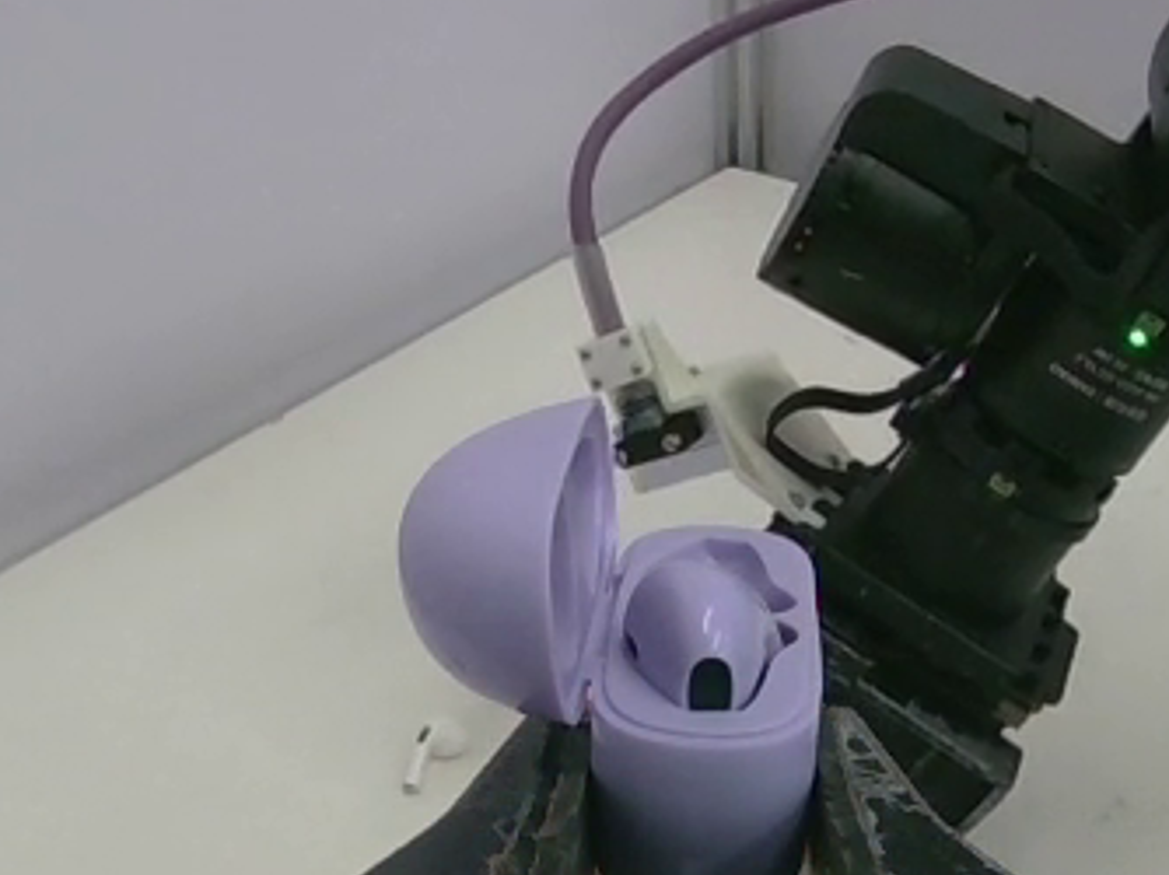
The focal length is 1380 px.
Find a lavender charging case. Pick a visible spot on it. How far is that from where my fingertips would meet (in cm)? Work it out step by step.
Where the fingertips would meet: at (705, 740), depth ≈ 14.9 cm
Lavender charging case: at (677, 649), depth ≈ 12.0 cm
Ahead = object depth - fingertip depth = 12.0 - 14.9 = -2.9 cm
Right of the fingertips ≈ -0.2 cm
Down from the fingertips ≈ -1.1 cm
Straight-line distance = √(ahead² + right² + down²) = √((-2.9)² + (-0.2)² + (-1.1)²) = 3.1 cm
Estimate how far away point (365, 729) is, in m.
0.53
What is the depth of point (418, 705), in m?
0.54
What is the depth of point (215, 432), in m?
0.71
